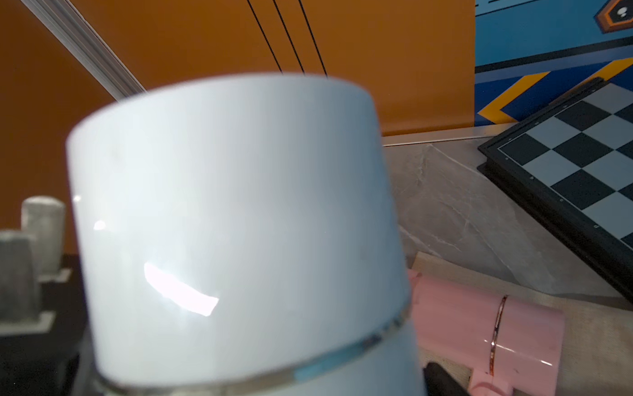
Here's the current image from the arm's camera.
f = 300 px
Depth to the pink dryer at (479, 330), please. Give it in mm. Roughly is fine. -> Estimated at 259 millimetres.
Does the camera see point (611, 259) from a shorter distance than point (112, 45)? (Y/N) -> Y.
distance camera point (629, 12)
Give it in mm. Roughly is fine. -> Its depth is about 352 millimetres.
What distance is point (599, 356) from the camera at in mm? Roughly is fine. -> It's roughly 268 millimetres from the lens.
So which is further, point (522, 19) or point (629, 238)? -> Point (522, 19) is deeper.
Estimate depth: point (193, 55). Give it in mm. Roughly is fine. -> Depth: 522 millimetres.
